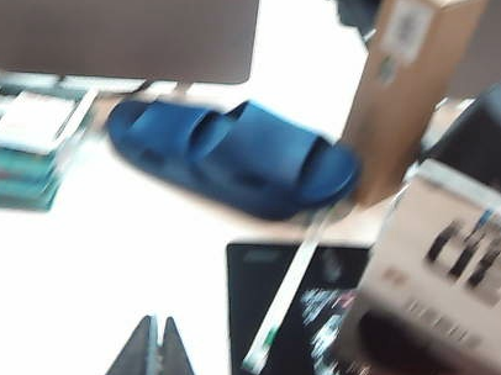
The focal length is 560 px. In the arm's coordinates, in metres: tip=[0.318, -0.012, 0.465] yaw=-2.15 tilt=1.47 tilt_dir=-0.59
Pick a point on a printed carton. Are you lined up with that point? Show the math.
Printed carton: at (469, 292)
Where the gripper would land, going straight down: below the image
Offset right in the image ≈ 0.198 m
Offset up in the image ≈ 0.185 m
Image right, in the arm's axes = (cos(yaw), sin(yaw)) = (cos(-2.15), sin(-2.15)) = (-0.547, -0.837)
Image up, in the arm's axes = (-sin(yaw), cos(yaw)) = (0.837, -0.547)
Move = offset right · image right + offset up · image up = 0.198 · (-0.547, -0.837) + 0.185 · (0.837, -0.547) = (0.047, -0.267) m
Target = tip + move = (0.318, -0.012) + (0.047, -0.267) = (0.365, -0.279) m
Distance to move = √(0.047² + (-0.267)²) = 0.271 m
Lined up (within 0.02 m)? 0.271 ≥ 0.02, so no
